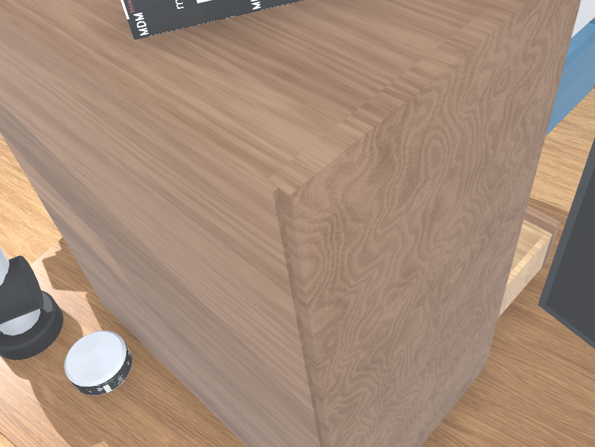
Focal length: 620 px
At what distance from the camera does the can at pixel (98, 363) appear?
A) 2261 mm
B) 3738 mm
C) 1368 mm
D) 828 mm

D) 828 mm

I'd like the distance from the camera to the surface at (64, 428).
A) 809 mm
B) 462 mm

A) 809 mm

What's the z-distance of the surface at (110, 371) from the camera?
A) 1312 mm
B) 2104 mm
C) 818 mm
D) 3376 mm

C) 818 mm

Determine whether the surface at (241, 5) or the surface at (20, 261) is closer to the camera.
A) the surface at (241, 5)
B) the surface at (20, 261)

A) the surface at (241, 5)

